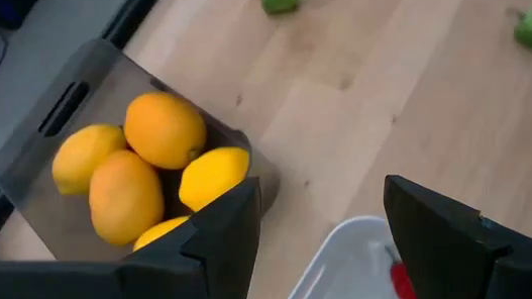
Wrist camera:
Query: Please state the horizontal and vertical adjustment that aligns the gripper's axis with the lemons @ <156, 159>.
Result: left: 11.7 centimeters; down: 4.9 centimeters
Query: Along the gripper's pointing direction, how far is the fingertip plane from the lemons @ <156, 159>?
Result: approx. 14.1 centimeters
